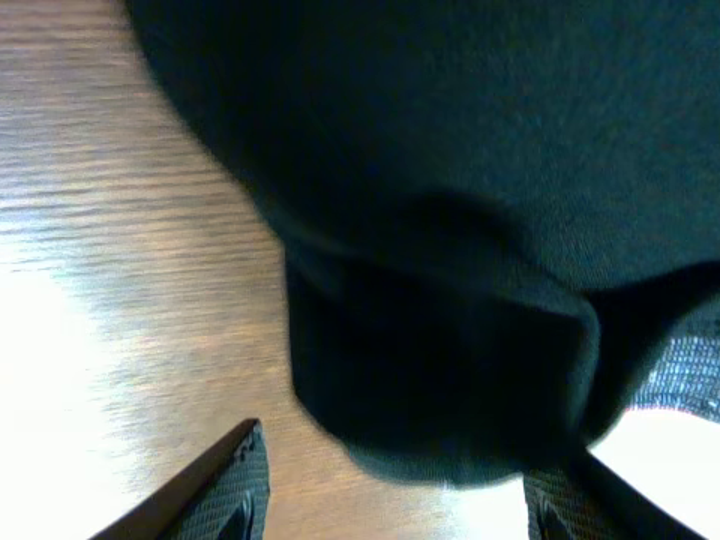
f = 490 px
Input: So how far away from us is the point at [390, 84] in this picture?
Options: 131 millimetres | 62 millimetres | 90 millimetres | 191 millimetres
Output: 90 millimetres
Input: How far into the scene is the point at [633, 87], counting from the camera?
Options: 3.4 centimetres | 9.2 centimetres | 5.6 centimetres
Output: 9.2 centimetres
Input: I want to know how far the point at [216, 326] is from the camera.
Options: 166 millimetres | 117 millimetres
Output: 117 millimetres
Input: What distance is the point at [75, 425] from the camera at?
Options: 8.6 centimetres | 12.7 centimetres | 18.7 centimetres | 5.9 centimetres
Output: 12.7 centimetres
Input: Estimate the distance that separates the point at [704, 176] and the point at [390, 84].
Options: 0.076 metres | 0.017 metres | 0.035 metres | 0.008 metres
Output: 0.076 metres
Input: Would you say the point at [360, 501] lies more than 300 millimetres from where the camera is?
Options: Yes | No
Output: No
